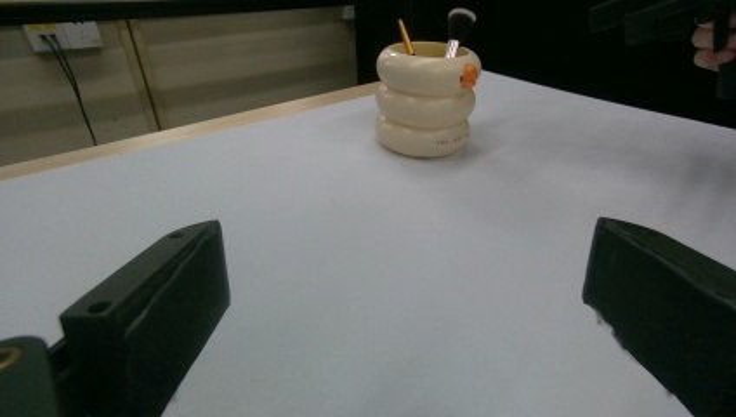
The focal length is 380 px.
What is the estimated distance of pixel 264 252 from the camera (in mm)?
261

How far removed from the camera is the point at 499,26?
3.718ft

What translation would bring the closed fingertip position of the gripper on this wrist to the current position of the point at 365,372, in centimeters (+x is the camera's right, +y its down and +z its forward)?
(-1.1, 7.4, 7.4)

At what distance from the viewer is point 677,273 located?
0.067 meters

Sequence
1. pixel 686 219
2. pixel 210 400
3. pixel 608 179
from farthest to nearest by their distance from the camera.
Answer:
pixel 608 179
pixel 686 219
pixel 210 400

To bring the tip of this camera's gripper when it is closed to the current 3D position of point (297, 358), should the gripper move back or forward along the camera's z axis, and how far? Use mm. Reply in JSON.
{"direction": "forward", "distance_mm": 80}

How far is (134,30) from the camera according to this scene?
1.223 meters

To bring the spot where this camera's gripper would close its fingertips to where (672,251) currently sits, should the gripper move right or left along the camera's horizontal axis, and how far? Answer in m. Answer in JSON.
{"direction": "right", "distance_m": 0.050}

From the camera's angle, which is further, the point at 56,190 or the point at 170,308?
the point at 56,190

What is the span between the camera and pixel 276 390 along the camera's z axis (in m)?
0.179

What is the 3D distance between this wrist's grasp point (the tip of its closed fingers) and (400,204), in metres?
0.205

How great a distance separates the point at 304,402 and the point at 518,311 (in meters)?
0.131

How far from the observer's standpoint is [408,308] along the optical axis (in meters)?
0.223

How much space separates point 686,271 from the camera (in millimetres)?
67

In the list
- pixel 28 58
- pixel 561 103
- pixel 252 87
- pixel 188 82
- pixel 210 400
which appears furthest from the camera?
pixel 252 87

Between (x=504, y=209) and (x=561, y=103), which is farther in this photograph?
(x=561, y=103)

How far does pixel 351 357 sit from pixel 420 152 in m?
0.236

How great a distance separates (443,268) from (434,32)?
134.2 cm

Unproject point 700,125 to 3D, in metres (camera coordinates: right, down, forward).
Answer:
(0.432, -0.108, 0.487)

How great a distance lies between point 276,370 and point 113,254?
0.154 metres

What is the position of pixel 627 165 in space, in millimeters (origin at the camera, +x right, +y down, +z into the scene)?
(268, -45, 387)

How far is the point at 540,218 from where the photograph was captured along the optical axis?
1.004 feet

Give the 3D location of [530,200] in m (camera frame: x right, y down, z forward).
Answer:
(0.141, -0.007, 0.328)

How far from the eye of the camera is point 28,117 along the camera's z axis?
112.0 cm

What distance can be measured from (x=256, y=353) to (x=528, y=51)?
1.138 metres

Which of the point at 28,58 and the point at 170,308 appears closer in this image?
the point at 170,308

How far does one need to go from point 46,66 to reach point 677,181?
1.501 meters
